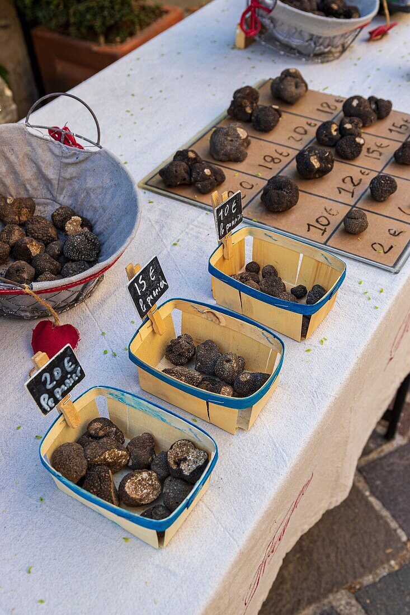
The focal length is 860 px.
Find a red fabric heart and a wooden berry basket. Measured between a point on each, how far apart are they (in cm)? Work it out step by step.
Red fabric heart: at (53, 337), depth ≈ 88.1 cm
Wooden berry basket: at (130, 426), depth ≈ 81.9 cm
Gap across the image ≈ 11.8 cm
Depth gap = 88.1 - 81.9 = 6.2 cm
Distance = sqrt(gap across the image^2 + depth gap^2) = sqrt(11.8^2 + 6.2^2) = 13.3 cm
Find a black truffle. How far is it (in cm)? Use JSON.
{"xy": [106, 454], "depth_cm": 77.2}
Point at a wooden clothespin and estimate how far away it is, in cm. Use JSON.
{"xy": [65, 401], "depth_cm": 77.6}
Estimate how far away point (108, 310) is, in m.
0.96
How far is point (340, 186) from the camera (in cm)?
111.2
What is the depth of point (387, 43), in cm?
148.3
